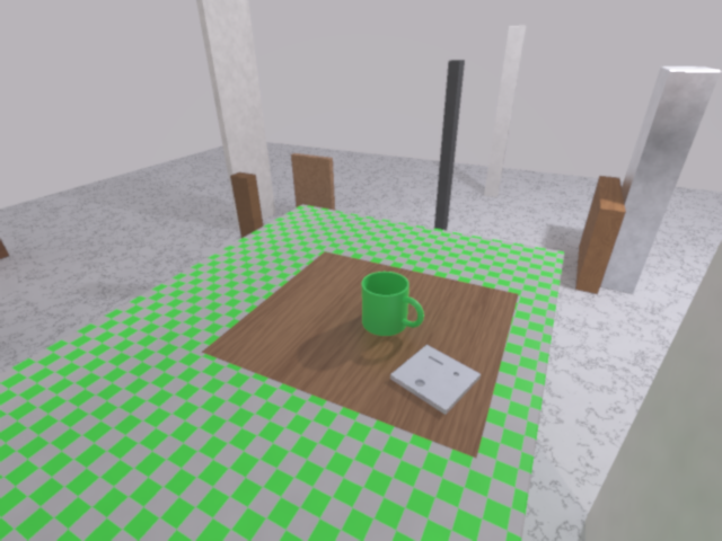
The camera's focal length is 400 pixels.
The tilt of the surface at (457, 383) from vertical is 90 degrees.
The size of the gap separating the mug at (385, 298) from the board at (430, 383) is 3.2 cm.
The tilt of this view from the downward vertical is 60 degrees.
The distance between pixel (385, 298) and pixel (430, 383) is 14.5 cm.
